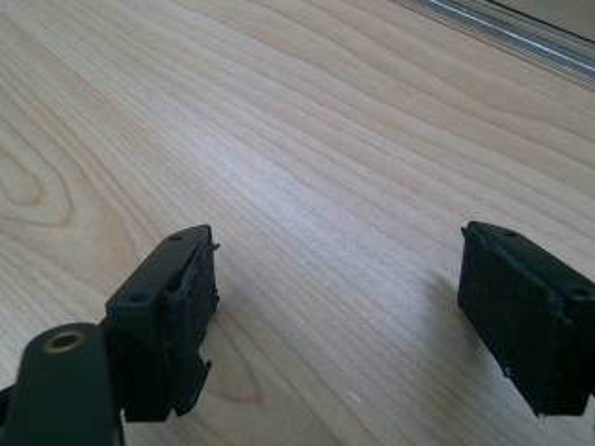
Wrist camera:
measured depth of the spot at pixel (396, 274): 11.1 centimeters
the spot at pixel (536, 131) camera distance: 13.6 centimeters
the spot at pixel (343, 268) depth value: 11.2 centimeters
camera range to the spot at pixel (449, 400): 9.4 centimeters
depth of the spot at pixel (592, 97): 14.3 centimeters
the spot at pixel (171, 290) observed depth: 6.9 centimeters
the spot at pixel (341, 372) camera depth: 9.8 centimeters
